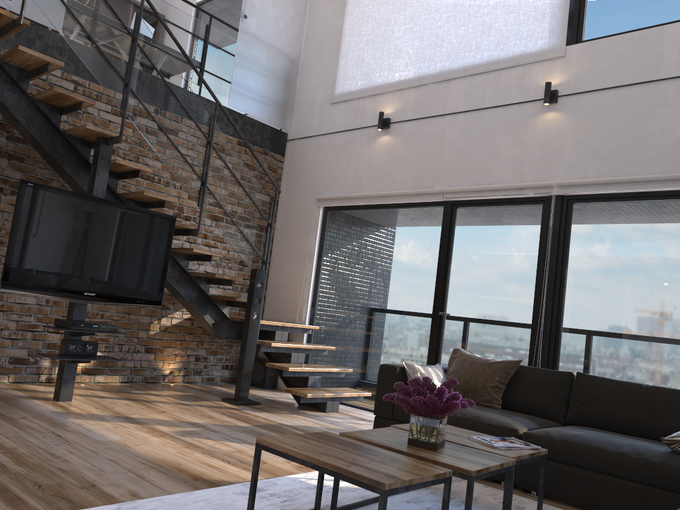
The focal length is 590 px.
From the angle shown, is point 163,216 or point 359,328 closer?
point 163,216

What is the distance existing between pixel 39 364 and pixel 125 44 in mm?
2716

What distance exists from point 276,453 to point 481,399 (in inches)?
88.9

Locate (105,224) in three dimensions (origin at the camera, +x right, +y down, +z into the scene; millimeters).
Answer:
(-1743, -292, 4371)

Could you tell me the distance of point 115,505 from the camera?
92.7 inches

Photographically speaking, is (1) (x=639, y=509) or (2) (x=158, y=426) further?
(2) (x=158, y=426)

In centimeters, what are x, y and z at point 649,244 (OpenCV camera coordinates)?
(226, -14, 429)

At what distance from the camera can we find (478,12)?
5466 mm

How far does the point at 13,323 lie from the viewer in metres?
4.81

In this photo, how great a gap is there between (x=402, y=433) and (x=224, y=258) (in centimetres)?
402

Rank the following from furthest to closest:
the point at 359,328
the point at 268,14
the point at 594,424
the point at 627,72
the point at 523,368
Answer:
the point at 268,14
the point at 359,328
the point at 627,72
the point at 523,368
the point at 594,424

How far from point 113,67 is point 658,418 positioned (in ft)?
14.4

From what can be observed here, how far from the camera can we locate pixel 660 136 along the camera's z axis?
4274 mm

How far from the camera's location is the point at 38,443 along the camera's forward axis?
315cm

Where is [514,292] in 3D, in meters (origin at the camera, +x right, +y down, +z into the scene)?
(1.46, 0.24, 4.92)

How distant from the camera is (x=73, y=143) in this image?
4.59 m

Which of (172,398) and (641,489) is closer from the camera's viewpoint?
(641,489)

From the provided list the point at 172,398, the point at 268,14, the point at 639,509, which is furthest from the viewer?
the point at 268,14

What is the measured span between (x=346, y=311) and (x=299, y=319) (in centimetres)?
62

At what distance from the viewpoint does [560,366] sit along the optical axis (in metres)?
4.58

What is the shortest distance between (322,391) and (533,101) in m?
3.11

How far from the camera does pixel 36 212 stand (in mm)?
4008

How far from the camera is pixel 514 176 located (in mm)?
4983
